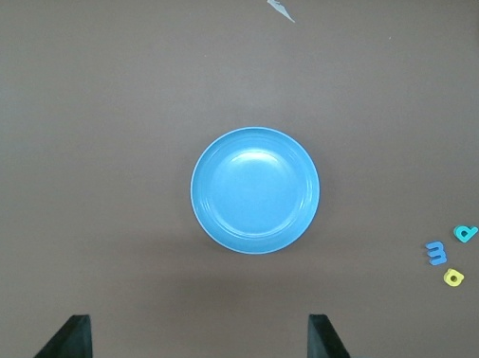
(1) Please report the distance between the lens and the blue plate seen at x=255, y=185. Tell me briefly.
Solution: 23.0 inches from the camera.
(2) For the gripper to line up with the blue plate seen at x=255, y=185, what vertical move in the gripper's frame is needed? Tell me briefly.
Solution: Estimate: 0.9 inches up.
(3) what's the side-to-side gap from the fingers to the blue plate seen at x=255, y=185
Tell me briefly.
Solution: Estimate: 2.4 inches right.
